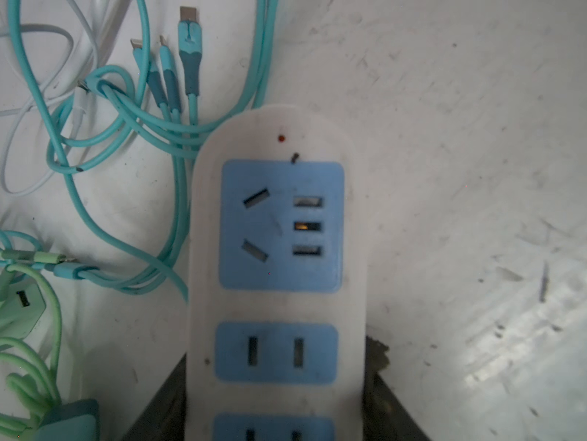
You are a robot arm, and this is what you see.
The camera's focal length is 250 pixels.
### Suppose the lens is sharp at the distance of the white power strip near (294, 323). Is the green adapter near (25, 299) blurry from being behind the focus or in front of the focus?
behind the focus

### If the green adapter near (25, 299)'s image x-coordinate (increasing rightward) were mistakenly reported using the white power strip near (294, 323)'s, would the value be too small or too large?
too large

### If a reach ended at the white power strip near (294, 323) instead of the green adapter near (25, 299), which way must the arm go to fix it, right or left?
left

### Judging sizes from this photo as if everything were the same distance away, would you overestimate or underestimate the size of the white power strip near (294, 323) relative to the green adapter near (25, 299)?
overestimate

